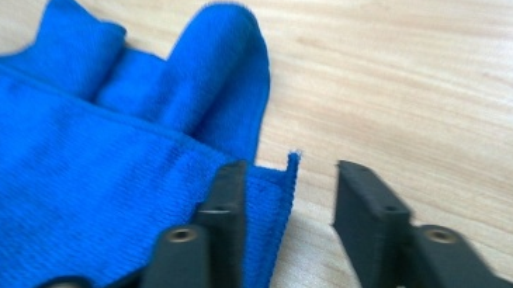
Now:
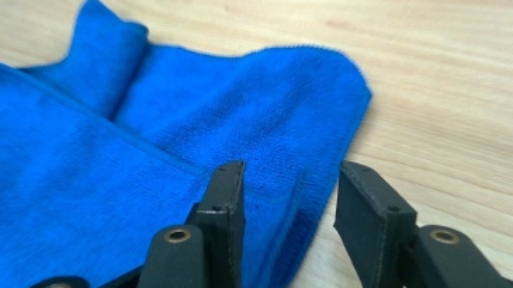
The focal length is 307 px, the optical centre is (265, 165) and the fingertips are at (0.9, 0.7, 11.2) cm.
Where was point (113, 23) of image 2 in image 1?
[87, 20]
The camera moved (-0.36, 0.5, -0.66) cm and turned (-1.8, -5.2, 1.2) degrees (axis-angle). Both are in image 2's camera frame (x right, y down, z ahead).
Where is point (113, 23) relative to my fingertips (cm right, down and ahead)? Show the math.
In image 1: (87, 20)
Lens distortion: small
Corrected for the turn = (87, 20) rotated by (1.8, 5.2, -1.2) degrees = (117, 19)
Shift in x = 117 - 113 = 4 px, too small to triangulate
Depth ≈ 23.4 cm
Right of the camera ≈ -11.7 cm
Down from the camera ≈ -11.0 cm
From the fingertips = (right, down, depth) - fingertips = (-11.7, -11.0, 23.4) - (0.9, 0.7, 11.2) = (-12.6, -11.7, 12.2) cm
Between the fingers? no
